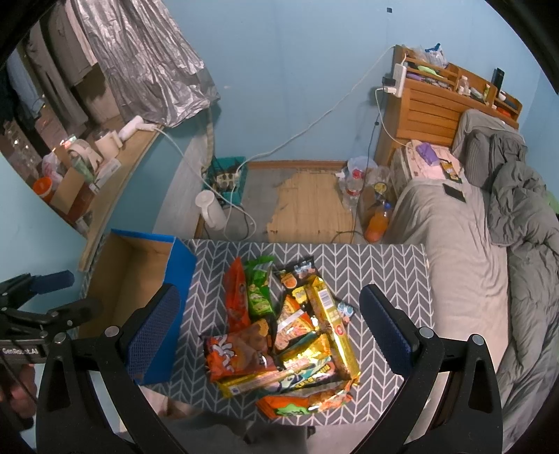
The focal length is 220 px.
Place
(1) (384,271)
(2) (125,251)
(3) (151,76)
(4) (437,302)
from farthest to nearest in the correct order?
(3) (151,76), (4) (437,302), (2) (125,251), (1) (384,271)

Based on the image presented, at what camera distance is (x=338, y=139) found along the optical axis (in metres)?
1.324

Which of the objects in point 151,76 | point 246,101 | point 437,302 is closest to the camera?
point 437,302

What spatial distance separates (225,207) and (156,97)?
32.74 inches

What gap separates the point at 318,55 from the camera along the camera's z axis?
0.848 meters

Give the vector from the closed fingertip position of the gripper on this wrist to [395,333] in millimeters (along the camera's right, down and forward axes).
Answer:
(50, 7, -61)

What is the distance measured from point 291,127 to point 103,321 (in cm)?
138.5

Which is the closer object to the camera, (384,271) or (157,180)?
(384,271)

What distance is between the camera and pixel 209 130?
1.205 metres

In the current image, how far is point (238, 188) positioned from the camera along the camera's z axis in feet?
4.729

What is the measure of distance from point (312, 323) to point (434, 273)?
1.939ft

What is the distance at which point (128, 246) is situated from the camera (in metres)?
0.504

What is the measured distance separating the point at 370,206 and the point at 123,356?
4.017ft

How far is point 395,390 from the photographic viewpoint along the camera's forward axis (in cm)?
27.9

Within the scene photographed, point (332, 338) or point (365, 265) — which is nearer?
point (332, 338)

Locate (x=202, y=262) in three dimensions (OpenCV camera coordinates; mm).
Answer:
(-162, 87, 488)

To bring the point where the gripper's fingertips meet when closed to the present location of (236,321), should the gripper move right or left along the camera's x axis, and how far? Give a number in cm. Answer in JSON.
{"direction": "left", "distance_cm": 6.1}

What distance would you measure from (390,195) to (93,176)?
1.531 m

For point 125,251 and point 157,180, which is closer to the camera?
point 125,251

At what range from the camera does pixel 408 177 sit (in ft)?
2.990

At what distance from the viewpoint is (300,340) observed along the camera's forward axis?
34.7 cm

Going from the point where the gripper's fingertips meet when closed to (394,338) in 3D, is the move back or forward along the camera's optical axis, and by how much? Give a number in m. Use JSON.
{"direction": "back", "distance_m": 0.060}

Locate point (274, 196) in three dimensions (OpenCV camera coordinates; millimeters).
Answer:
(27, -200, 1470)

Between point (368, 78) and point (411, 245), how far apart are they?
1.021 m

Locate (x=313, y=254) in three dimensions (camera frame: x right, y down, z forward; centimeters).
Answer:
(9.4, 6.2, 46.5)

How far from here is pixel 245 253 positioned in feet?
1.594

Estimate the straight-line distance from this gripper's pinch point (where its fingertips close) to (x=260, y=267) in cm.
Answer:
28.1
